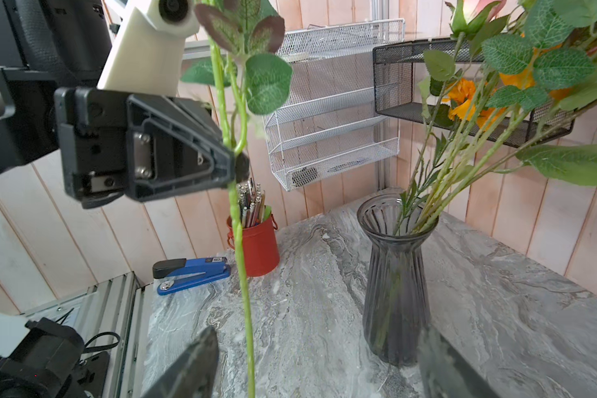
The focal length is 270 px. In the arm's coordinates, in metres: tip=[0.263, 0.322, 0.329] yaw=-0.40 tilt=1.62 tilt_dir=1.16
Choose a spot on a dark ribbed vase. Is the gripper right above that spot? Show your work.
Dark ribbed vase: pixel (394, 283)
Spot straight below the gripper: below the image
Offset right in the image ≈ 0.073 m
Offset up in the image ≈ 0.207 m
Image right, in the arm's axes = (cos(yaw), sin(yaw)) = (cos(-0.40), sin(-0.40)) = (0.921, -0.389)
Image up, in the arm's axes = (-sin(yaw), cos(yaw)) = (0.389, 0.921)
Move = offset right × image right + offset up × image up = 0.073 × (0.921, -0.389) + 0.207 × (0.389, 0.921) = (0.148, 0.162) m
Target = tip + move = (0.263, 0.322) + (0.148, 0.162) = (0.411, 0.484) m
Distance to move = √(0.148² + 0.162²) = 0.219 m
Lined up (within 0.02 m)? 0.219 ≥ 0.02, so no
